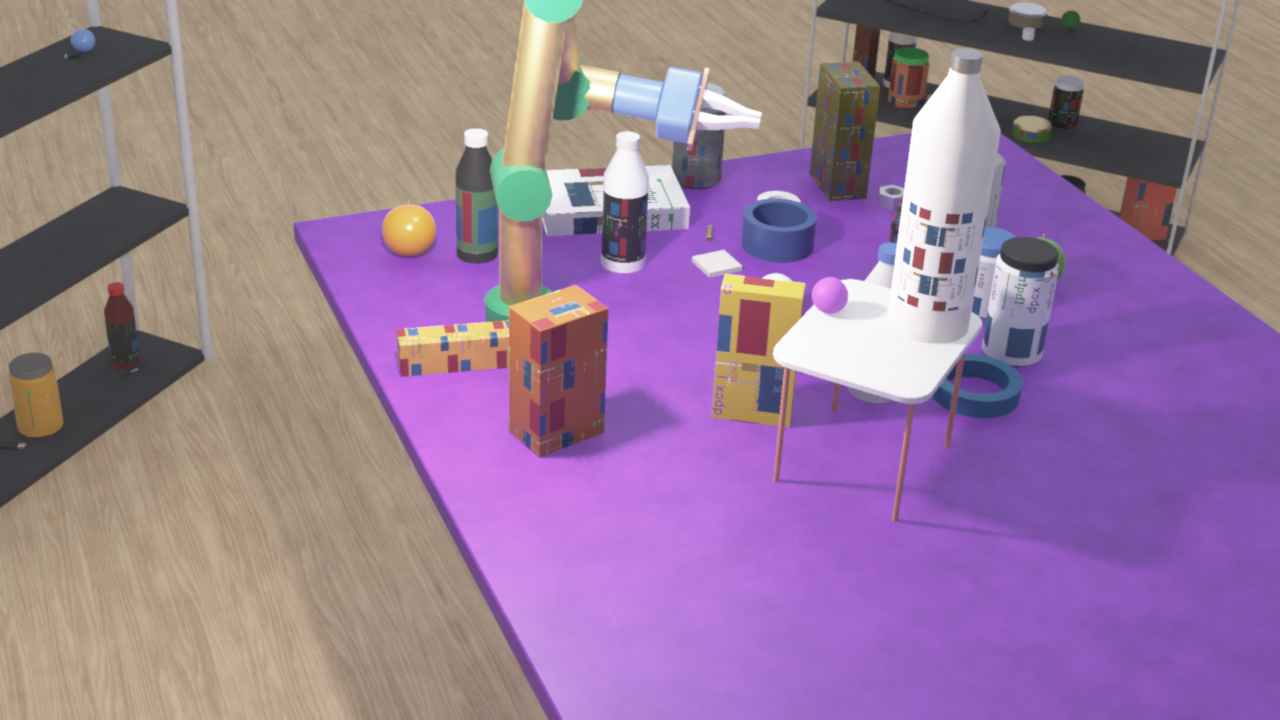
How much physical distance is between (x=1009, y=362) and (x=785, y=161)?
0.63 meters

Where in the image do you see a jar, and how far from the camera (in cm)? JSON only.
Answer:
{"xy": [1021, 301], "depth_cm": 209.4}

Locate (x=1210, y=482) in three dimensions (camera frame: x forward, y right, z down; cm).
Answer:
(195.2, 64.1, 13.8)

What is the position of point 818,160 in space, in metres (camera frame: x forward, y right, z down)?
(2.552, 0.262, -0.293)

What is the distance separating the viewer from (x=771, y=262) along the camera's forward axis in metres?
2.36

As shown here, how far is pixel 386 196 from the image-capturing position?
406.7 centimetres

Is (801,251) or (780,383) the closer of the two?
(780,383)

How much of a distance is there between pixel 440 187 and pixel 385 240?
6.009 feet

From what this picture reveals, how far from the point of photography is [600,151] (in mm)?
4327

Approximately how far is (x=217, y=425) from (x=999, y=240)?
1.63 m

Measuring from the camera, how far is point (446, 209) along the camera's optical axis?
2.45 m

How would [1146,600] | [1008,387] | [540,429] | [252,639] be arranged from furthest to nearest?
[252,639]
[1008,387]
[540,429]
[1146,600]

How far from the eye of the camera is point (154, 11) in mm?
5023

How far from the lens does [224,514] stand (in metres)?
3.00

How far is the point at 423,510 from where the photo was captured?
3.03 meters

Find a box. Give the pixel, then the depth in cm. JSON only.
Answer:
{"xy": [751, 348], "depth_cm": 196.6}

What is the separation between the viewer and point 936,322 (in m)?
1.85

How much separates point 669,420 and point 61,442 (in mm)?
1558

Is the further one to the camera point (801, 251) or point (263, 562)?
point (263, 562)
